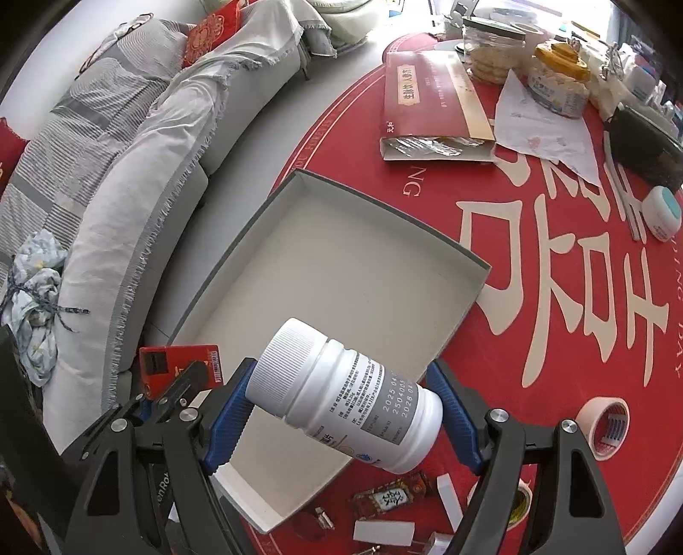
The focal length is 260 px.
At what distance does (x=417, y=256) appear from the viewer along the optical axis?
216 millimetres

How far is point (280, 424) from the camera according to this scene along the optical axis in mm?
205

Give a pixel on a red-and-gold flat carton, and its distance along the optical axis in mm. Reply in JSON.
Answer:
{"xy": [431, 107], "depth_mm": 244}

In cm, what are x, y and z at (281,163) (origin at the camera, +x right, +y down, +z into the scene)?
(-25.8, -52.0, 95.8)

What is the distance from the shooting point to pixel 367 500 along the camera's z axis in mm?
160

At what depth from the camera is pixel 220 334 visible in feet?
0.82

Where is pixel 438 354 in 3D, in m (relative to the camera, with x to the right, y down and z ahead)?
(0.062, 0.042, 0.163)

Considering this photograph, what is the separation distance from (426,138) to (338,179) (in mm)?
107

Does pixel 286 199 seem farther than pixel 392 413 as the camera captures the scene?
Yes

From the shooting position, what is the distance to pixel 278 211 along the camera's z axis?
26.1cm

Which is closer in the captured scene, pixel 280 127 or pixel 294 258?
pixel 294 258

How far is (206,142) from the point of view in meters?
0.71

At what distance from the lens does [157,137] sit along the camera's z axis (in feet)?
1.85

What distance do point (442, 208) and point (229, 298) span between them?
0.23 metres

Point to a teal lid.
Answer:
(667, 200)

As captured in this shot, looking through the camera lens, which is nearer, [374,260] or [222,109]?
[374,260]

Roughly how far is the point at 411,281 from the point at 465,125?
18.9 centimetres

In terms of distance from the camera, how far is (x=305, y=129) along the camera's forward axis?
99.5 centimetres

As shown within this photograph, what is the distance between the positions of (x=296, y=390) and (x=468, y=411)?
5.7 centimetres

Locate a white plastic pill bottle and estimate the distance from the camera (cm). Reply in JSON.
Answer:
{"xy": [342, 397], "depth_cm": 8.0}
